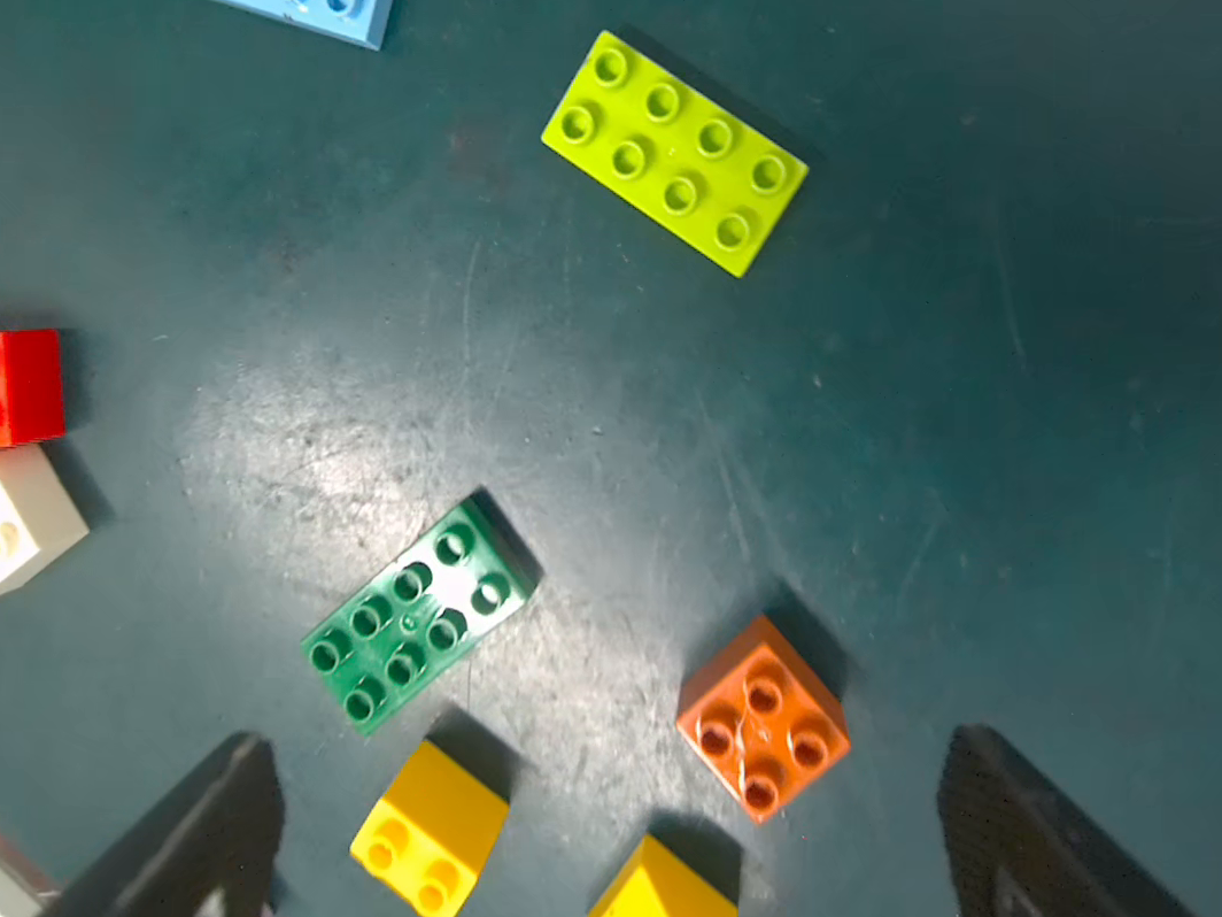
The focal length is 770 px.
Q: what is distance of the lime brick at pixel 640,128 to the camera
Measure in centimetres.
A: 20.4
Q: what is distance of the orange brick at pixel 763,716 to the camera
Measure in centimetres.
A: 19.4
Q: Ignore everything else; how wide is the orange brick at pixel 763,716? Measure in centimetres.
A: 3.4
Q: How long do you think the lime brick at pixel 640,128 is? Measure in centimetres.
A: 6.4
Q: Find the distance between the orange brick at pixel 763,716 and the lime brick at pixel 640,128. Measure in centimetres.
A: 14.3
